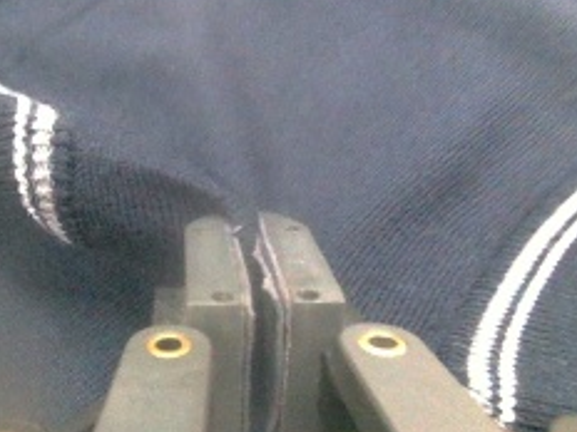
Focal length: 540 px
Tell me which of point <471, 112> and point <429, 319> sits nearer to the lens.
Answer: point <429, 319>
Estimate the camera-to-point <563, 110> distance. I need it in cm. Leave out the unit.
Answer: 18.6
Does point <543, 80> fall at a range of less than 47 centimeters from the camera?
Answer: Yes.
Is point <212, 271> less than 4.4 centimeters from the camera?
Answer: No.
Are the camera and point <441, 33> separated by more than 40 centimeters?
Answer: No.
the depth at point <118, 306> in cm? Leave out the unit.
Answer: 12.9
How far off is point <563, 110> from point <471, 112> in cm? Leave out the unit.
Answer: 2.8
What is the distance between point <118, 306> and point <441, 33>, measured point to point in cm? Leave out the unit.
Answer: 15.1
